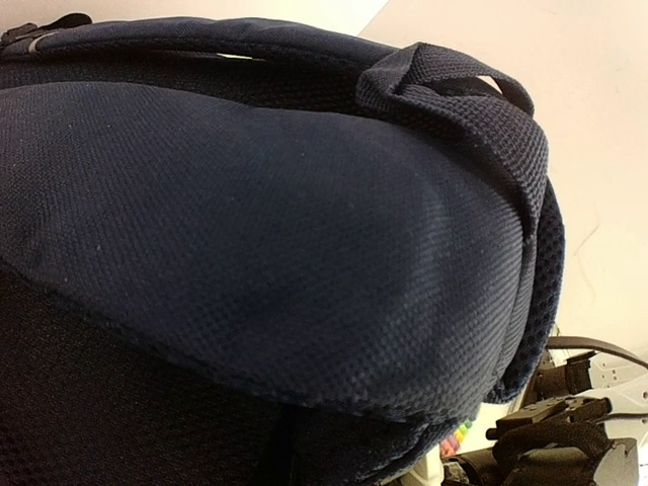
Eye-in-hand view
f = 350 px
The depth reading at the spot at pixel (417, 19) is 596 millimeters.
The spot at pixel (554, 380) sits 470 millimeters from the camera.
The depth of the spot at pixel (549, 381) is 477 millimeters.
